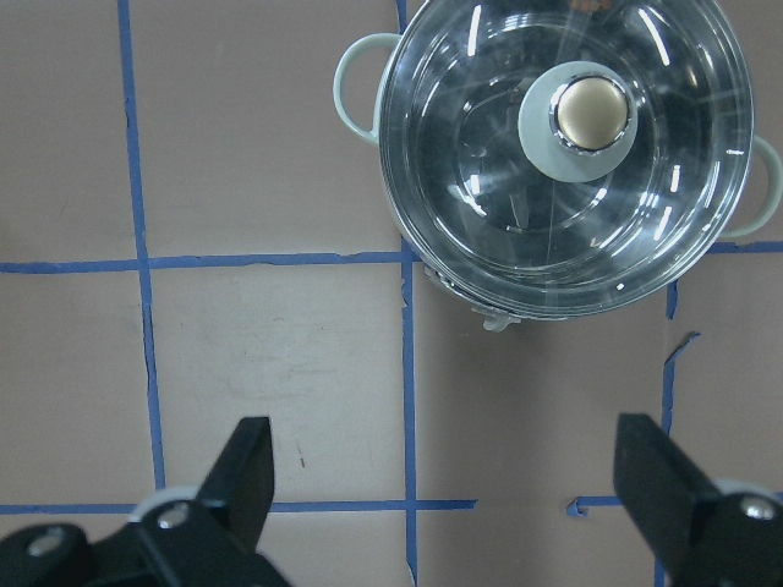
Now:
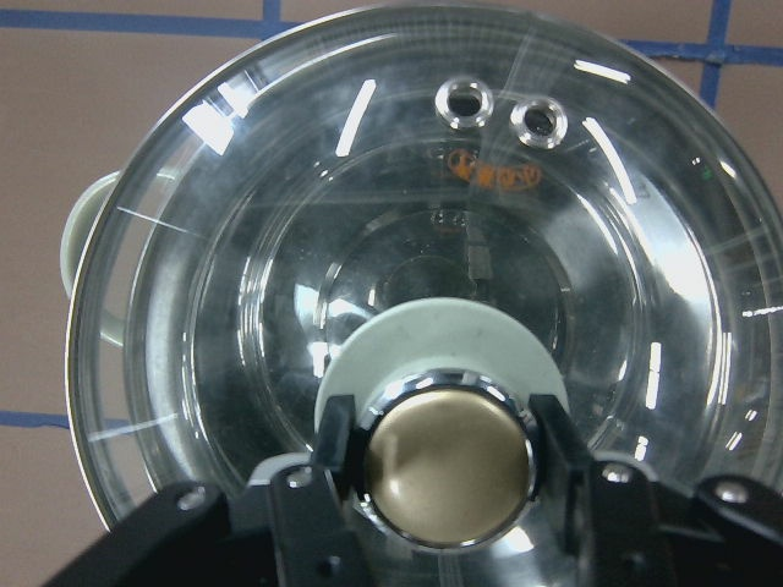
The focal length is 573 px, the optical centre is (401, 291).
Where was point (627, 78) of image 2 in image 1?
out of view
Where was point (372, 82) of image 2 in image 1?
out of view
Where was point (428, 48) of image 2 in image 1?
out of view
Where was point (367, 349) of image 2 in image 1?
[536, 87]
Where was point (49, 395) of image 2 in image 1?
[259, 241]
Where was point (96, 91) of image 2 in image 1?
[286, 27]
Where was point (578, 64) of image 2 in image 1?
out of view
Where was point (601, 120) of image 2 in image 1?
out of view
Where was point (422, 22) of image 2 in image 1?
out of view
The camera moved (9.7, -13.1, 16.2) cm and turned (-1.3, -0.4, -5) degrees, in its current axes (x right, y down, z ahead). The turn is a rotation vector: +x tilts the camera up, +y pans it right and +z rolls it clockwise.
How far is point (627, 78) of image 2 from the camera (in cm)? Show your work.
In image 1: out of view, so can't triangulate
Depth ≈ 19.0 cm
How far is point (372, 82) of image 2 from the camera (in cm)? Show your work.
In image 1: out of view, so can't triangulate
Depth ≈ 19.4 cm
